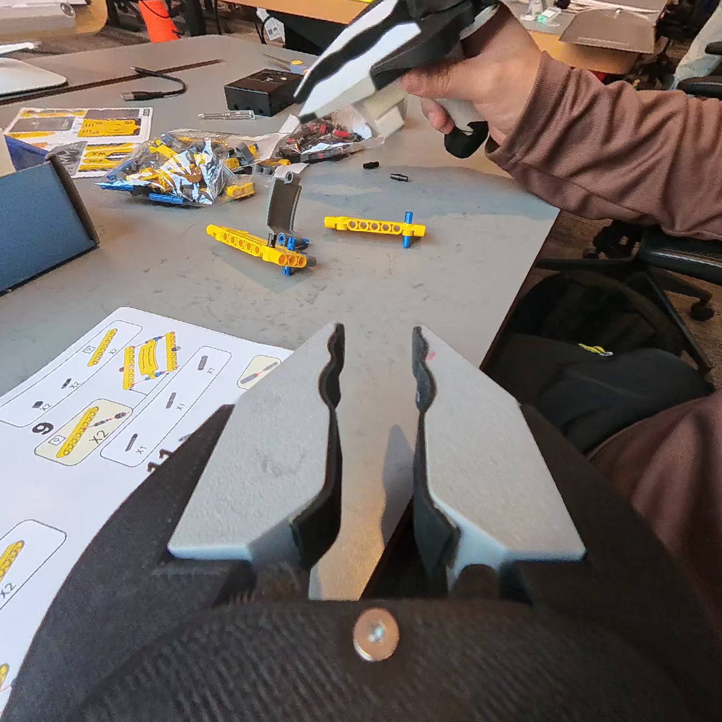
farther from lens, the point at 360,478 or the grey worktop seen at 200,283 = The grey worktop seen at 200,283
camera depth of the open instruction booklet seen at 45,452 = 0.160 meters
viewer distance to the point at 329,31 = 0.701 meters
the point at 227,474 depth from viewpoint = 0.077 meters
